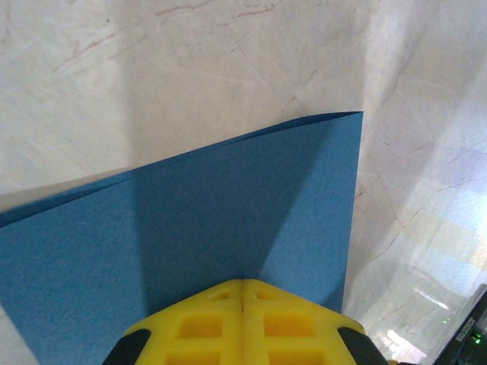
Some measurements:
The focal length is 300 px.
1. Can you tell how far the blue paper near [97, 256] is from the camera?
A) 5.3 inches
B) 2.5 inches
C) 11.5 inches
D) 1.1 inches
B
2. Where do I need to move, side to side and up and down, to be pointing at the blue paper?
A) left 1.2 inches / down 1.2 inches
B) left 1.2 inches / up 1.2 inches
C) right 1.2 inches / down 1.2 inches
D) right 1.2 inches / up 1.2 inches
B
